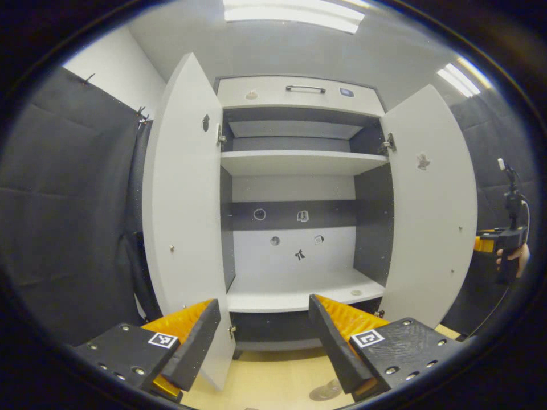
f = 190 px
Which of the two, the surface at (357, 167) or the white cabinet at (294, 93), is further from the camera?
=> surface at (357, 167)
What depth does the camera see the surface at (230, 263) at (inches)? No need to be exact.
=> 24
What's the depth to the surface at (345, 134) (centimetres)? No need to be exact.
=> 65
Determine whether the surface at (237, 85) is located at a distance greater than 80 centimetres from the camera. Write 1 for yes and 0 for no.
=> 0
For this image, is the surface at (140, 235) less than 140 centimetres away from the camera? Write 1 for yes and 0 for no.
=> 1
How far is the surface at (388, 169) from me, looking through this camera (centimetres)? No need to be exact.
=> 48
